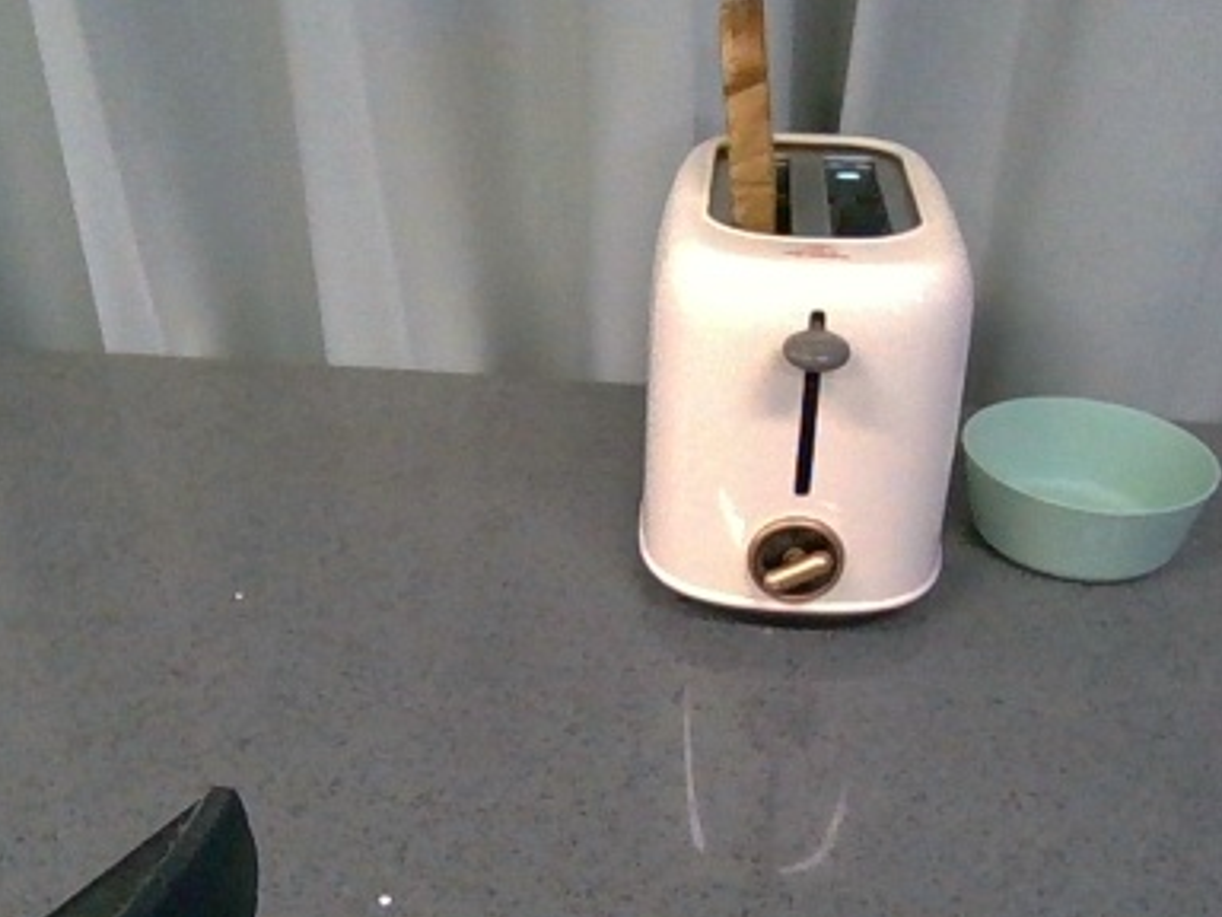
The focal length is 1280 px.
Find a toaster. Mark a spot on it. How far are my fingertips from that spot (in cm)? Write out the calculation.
Where the fingertips would meet: pixel (746, 843), depth ~ 10.2 cm
Toaster: pixel (809, 342), depth ~ 46.1 cm
Forward = object depth - fingertip depth = 46.1 - 10.2 = 35.9 cm
Right of the fingertips ~ 5.4 cm
Down from the fingertips ~ -10.6 cm
Straight-line distance = sqrt(forward**2 + right**2 + down**2) = sqrt(35.9**2 + 5.4**2 + (-10.6)**2) = 37.8 cm
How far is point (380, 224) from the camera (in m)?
0.731
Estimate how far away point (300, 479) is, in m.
0.679
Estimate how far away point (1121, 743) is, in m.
0.497
